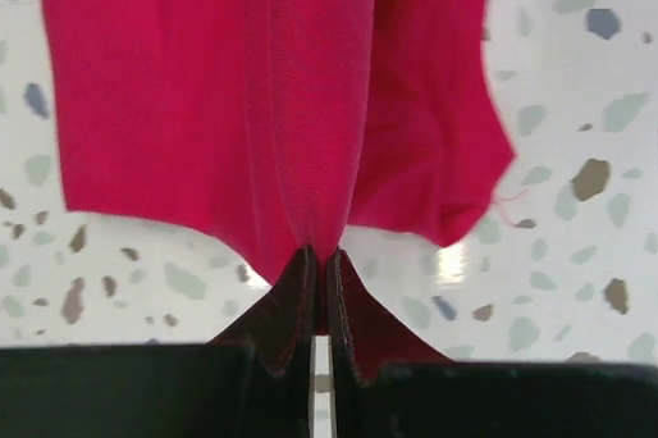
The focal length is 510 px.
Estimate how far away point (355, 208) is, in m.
0.241
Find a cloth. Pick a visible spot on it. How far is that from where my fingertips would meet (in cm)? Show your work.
Where the fingertips would meet: pixel (321, 262), depth ~ 14.9 cm
Cloth: pixel (348, 119), depth ~ 16.8 cm
Ahead = object depth - fingertip depth = 16.8 - 14.9 = 1.9 cm
Right of the fingertips ~ 0.9 cm
Down from the fingertips ~ -4.5 cm
Distance = sqrt(ahead**2 + right**2 + down**2) = sqrt(1.9**2 + 0.9**2 + (-4.5)**2) = 5.0 cm
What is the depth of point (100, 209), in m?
0.270
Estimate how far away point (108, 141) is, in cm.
25.8
